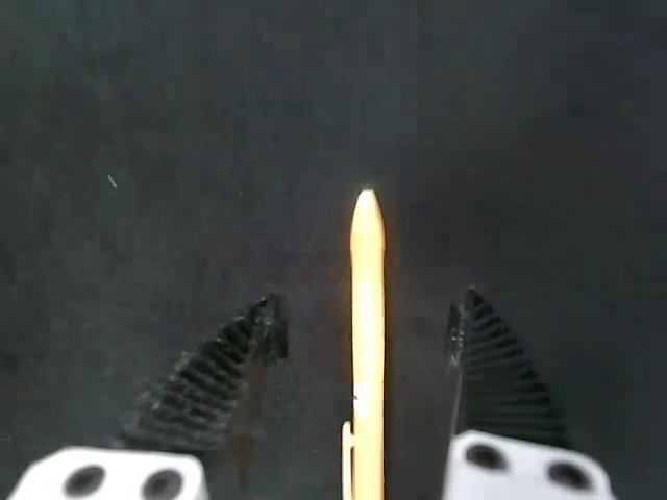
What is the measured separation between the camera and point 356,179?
0.168 meters

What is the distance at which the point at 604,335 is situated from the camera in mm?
181

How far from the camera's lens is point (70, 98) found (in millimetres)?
159

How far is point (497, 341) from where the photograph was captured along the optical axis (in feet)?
0.347

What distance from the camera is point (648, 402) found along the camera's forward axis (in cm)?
18.6

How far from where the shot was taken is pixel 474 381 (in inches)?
3.71

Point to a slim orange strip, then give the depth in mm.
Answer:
(365, 345), 173 mm

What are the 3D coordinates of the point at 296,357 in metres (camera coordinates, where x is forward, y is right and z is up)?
(0.176, -0.011, -0.043)

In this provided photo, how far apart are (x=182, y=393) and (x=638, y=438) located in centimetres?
18.5

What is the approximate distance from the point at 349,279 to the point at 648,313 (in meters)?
0.115

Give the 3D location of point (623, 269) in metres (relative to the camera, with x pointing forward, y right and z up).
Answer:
(0.178, 0.111, -0.010)

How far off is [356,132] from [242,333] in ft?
0.285

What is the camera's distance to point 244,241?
0.169 meters

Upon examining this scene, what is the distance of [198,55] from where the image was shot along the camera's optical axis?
0.526 feet

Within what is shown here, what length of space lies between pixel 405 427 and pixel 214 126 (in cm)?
13.2
